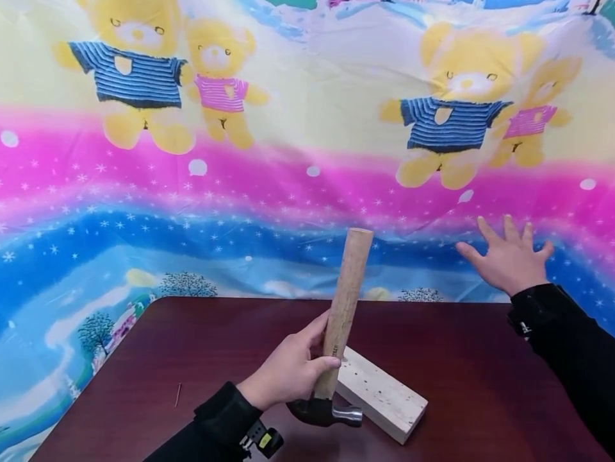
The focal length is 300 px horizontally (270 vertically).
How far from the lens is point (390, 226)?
2.325 feet

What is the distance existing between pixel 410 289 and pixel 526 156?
1.457 ft

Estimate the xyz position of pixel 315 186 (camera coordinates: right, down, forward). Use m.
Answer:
(0.018, -0.107, 0.653)

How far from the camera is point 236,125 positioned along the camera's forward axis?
22.68 inches

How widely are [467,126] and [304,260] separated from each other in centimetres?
47.8

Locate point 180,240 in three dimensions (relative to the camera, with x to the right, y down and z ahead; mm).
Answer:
(-296, 25, 718)

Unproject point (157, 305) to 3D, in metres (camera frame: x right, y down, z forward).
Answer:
(-0.410, 0.229, 0.851)

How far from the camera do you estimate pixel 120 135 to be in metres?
0.598

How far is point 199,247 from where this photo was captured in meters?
0.733

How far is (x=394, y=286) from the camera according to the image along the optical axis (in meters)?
0.828

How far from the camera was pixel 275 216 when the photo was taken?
688 millimetres

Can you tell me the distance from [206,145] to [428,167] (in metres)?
0.471

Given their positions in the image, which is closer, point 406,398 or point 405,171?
point 406,398

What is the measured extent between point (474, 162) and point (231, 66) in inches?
19.67

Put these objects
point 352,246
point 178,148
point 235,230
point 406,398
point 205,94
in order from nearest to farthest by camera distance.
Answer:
point 352,246
point 406,398
point 205,94
point 178,148
point 235,230

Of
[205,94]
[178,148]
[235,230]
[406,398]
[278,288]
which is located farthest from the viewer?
[278,288]

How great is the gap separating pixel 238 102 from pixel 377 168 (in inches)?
11.90

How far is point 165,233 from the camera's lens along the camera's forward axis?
711 mm

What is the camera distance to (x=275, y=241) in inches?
28.71

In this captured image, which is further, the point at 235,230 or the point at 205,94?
the point at 235,230

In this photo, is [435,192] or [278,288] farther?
[278,288]

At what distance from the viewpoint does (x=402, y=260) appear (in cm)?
79.2

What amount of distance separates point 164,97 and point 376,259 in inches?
24.59
